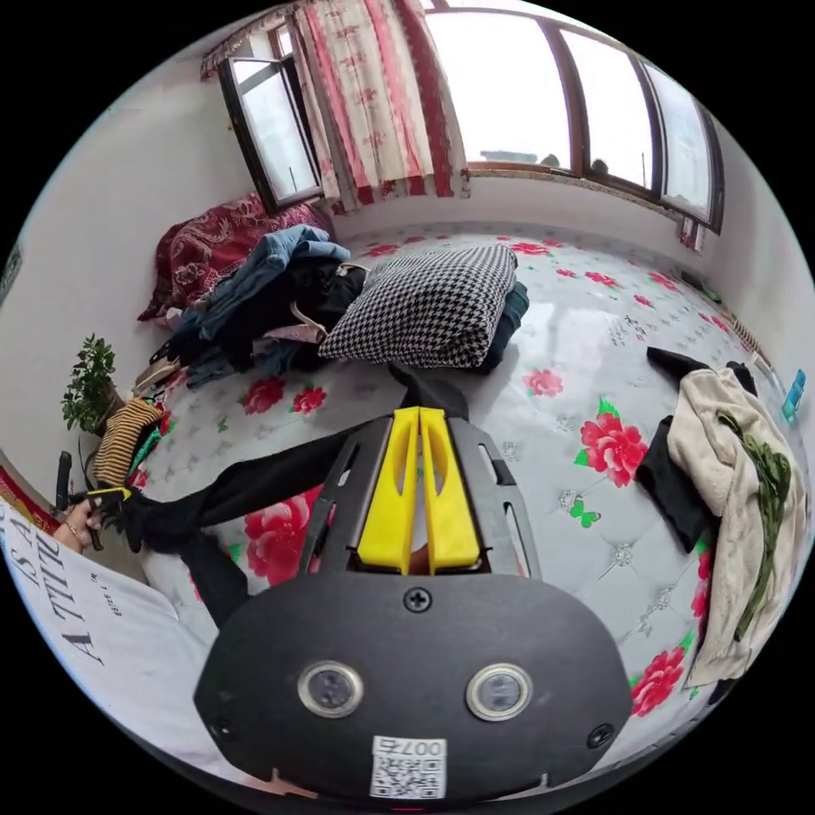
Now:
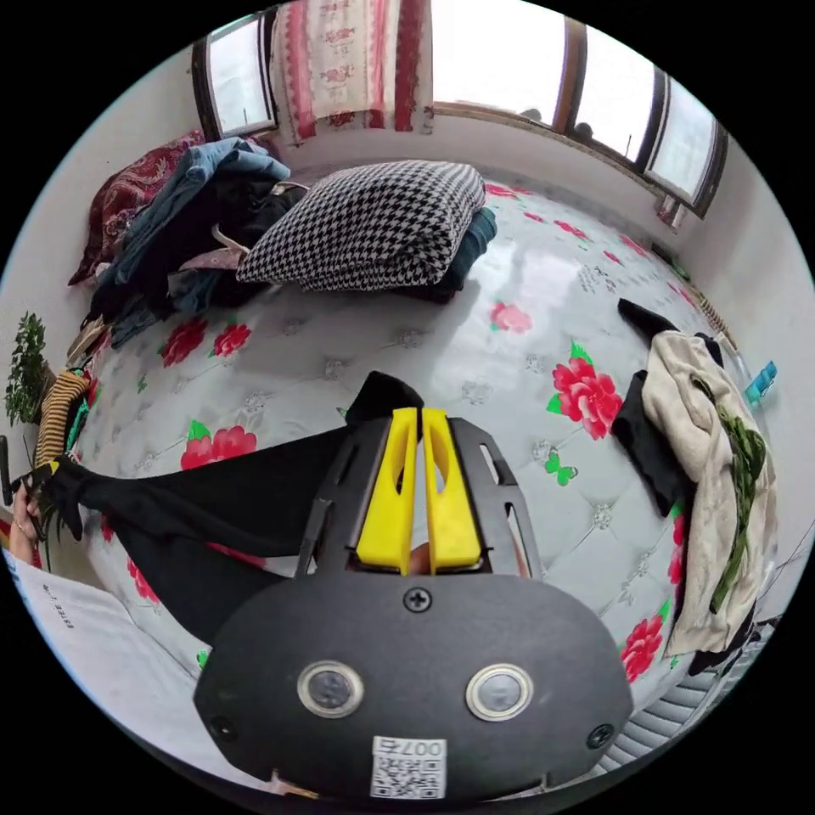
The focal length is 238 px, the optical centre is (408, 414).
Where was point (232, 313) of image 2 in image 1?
[308, 377]
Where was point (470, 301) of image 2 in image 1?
[509, 370]
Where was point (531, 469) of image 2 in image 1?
[557, 514]
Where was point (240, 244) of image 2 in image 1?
[316, 322]
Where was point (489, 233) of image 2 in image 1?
[522, 309]
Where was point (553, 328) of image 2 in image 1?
[583, 388]
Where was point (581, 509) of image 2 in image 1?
[602, 550]
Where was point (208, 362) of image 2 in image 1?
[289, 416]
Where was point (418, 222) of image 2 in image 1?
[461, 322]
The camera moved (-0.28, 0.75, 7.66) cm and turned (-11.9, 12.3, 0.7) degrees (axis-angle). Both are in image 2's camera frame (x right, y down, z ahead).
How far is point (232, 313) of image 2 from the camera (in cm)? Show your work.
Match in image 1: (308, 377)
Lens distortion: too large to triangulate
Estimated depth ~ 35.4 cm
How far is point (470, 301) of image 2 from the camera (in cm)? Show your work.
Match in image 1: (509, 370)
Lens distortion: too large to triangulate
Estimated depth ~ 35.2 cm
